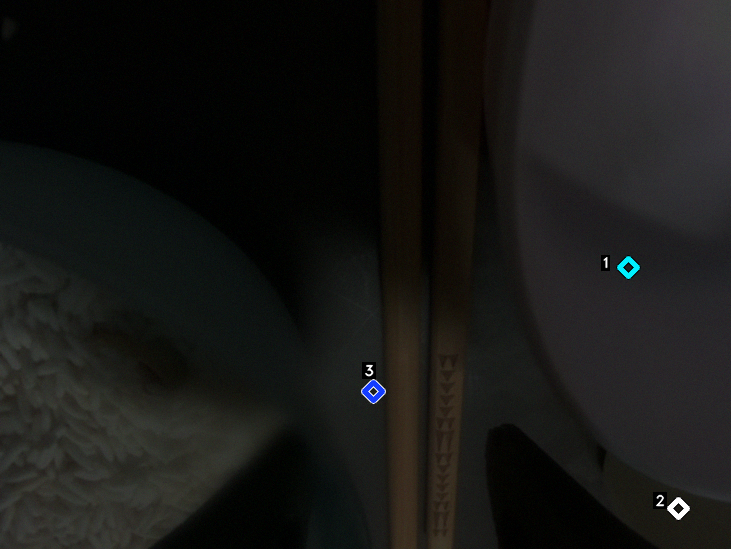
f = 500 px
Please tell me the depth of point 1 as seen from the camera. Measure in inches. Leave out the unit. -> 4.0
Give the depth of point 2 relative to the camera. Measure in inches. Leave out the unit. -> 3.9
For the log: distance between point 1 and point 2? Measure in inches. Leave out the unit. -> 2.1
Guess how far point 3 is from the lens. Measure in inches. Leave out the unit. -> 4.5
